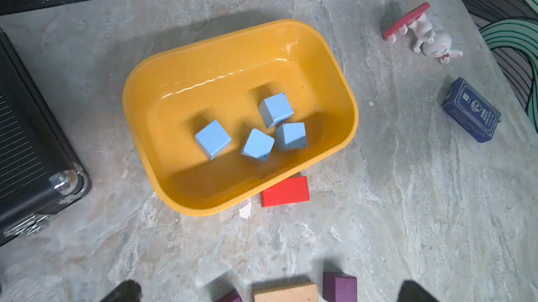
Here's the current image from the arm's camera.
Vertical misalignment, gripper frame, to the yellow tub located at (223,59): how much and which way? Reply in plain English.
Measured in the wrist cam image, the yellow tub located at (223,59)'s vertical distance from the end effector's aim line is 3 centimetres up.
Compute the distance along the gripper's forward axis from the finger tips to the yellow tub located at (223,59). Reply in plain English.
The axial distance from the jaws to the yellow tub located at (223,59) is 27 centimetres.
For alignment with the yellow tub located at (223,59), what lateral step should the arm take? Reply in plain English.
The left/right displacement of the yellow tub located at (223,59) relative to the tool tip is 6 centimetres left.
